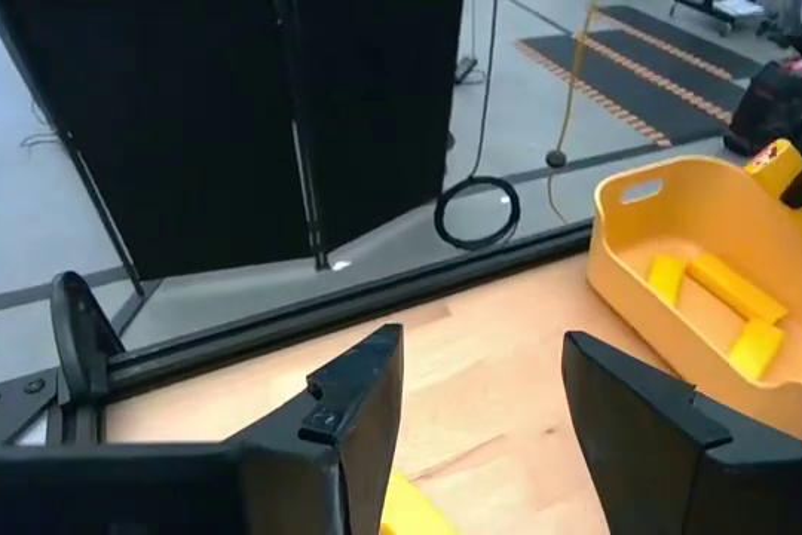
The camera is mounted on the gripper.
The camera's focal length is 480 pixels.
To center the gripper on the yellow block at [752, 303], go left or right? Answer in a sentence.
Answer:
To reach the yellow block at [752, 303], the hand has to go right.
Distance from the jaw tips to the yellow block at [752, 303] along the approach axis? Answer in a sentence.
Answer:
Along where the gripper points, the separation between its tips and the yellow block at [752, 303] is 0.235 m.
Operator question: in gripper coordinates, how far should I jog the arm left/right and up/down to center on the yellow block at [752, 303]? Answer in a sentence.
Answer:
To line the gripper up with the yellow block at [752, 303] in its own frame, it should move 0.218 m to the right and 0.090 m down.
